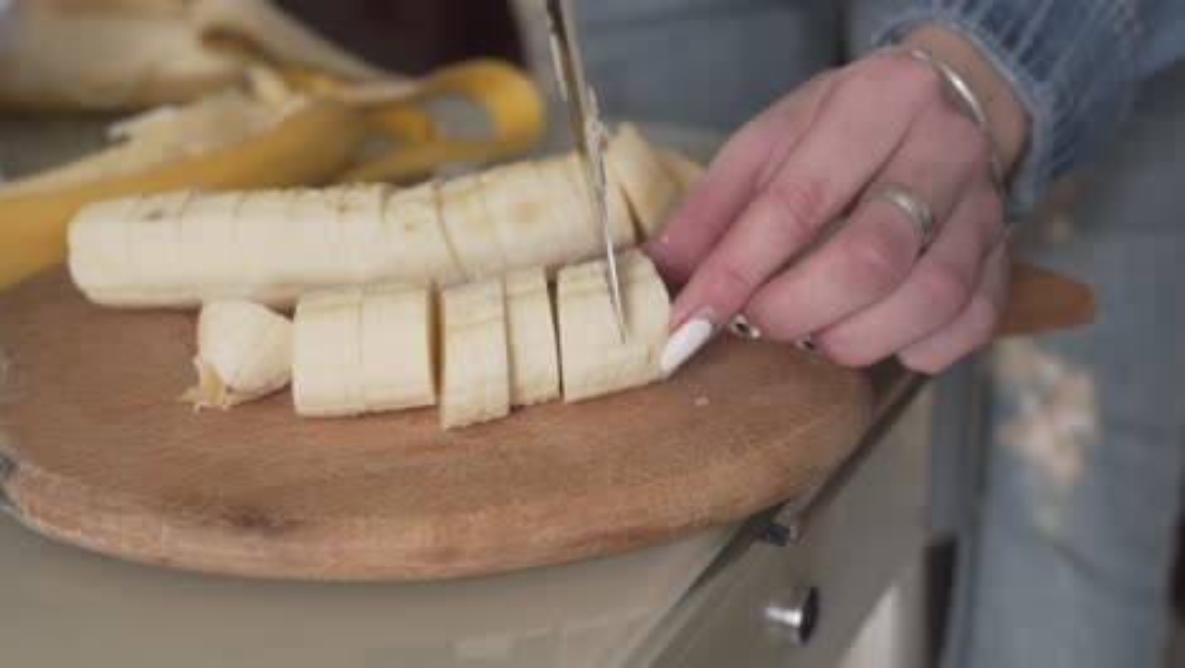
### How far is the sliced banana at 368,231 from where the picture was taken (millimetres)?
568

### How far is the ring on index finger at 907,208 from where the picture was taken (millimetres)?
538

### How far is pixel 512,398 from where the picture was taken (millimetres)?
523

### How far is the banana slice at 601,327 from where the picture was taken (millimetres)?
526

